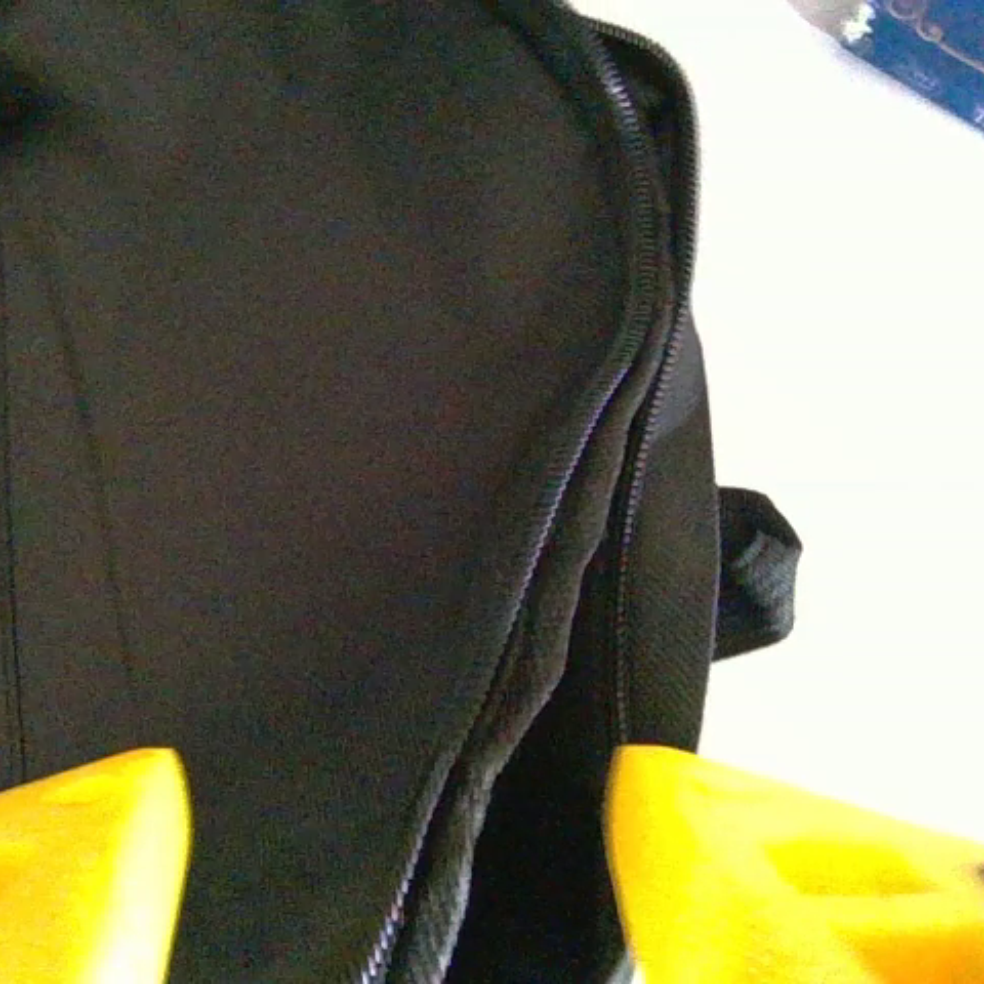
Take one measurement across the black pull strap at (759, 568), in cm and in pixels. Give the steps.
Actual size ≈ 3.7 cm
Opposite edges: (757, 647), (761, 494)
Apparent size = √((761 - 757)² + (647 - 494)²) = 153 px
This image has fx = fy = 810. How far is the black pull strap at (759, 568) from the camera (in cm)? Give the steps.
Depth = focal length × actual size / apparent size = 810 × 3.7 / 153 = 19.6 cm
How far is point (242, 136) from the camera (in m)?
0.191
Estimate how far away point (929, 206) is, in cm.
21.7
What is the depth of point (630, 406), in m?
0.121
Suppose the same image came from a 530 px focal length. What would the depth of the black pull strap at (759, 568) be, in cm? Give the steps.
Depth = focal length × actual size / apparent size = 530 × 3.7 / 153 = 12.8 cm
